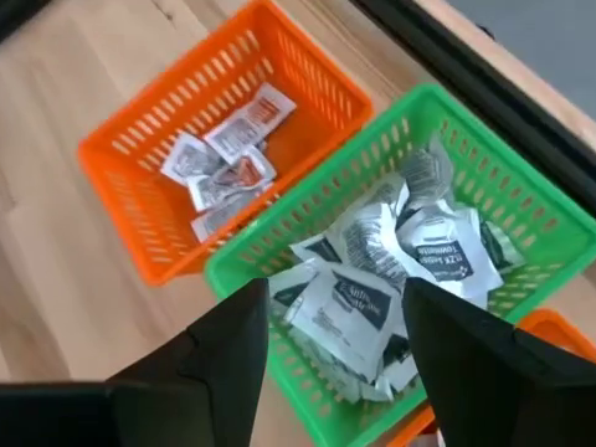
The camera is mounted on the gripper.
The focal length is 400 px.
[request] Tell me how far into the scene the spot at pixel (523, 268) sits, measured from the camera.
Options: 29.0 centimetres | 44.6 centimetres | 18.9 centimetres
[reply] 18.9 centimetres
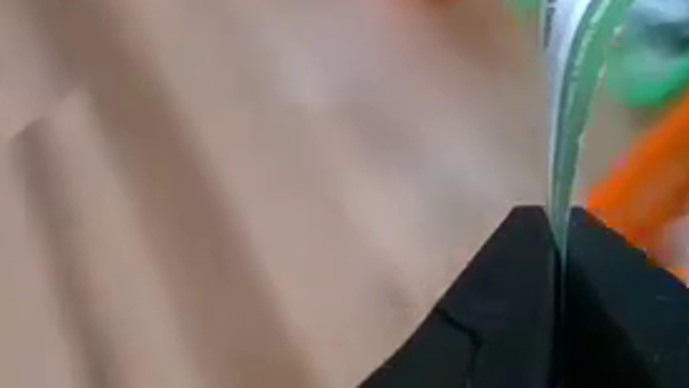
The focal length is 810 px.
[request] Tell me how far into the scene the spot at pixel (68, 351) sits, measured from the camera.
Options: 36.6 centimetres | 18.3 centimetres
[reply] 36.6 centimetres
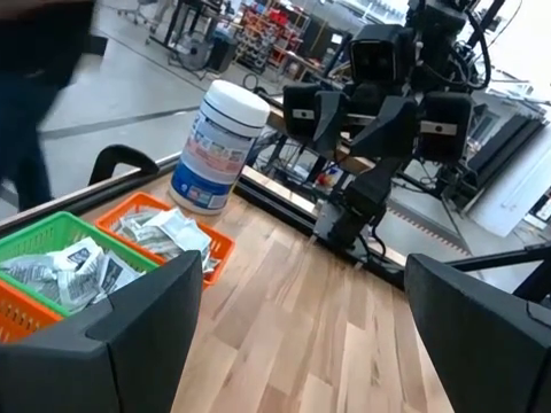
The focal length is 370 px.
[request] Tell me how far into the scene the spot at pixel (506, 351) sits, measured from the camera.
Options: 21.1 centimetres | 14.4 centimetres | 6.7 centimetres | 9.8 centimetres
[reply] 6.7 centimetres
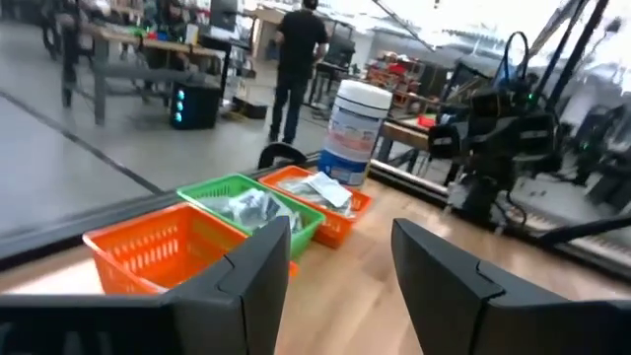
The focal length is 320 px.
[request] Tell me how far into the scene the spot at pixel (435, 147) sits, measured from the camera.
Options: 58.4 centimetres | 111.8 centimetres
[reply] 58.4 centimetres
